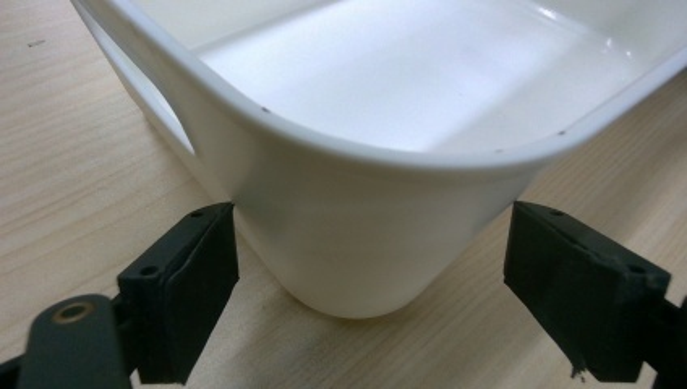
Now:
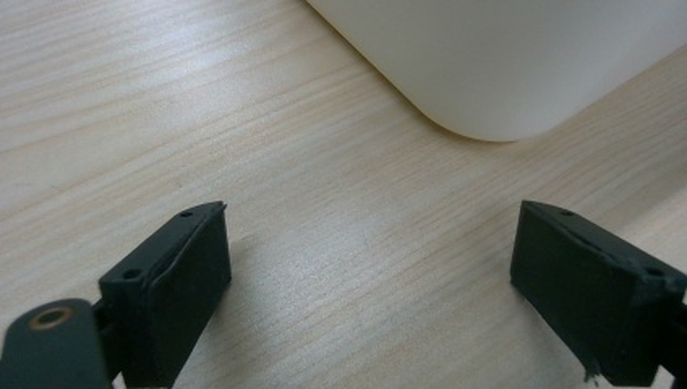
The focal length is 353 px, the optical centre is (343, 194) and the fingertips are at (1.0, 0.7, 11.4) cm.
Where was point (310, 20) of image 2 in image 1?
[175, 163]
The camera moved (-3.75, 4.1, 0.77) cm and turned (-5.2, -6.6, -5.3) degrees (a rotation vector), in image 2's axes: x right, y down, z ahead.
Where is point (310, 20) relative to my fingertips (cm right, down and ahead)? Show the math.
In image 1: (175, 163)
Lens distortion: small
Corrected for the turn = (175, 163) rotated by (5.2, 6.6, 5.3) degrees = (225, 119)
Disparity in y = 119 - 20 = 99 px
Pixels from centre = 119 - 194 = -75 px
Depth = (focal length * move down - pixels from centre * move ahead) / disparity = (353 * 4.1 - (-75) * 0.77) / 99 = (1447.3 - (-57.75)) / 99 = 1505.05 / 99 = 15.2 cm
Right of the camera = (x - centre x) * depth / focal length = (310 - 343) * 15.2 / 353 = -1.4 cm
Down from the camera = (y - centre y) * depth / focal length = (20 - 194) * 15.2 / 353 = -7.5 cm
From the fingertips = (right, down, depth) - fingertips = (-1.4, -7.5, 15.2) - (1.0, 0.7, 11.4) = (-2.4, -8.2, 3.8) cm
Between the fingers? no
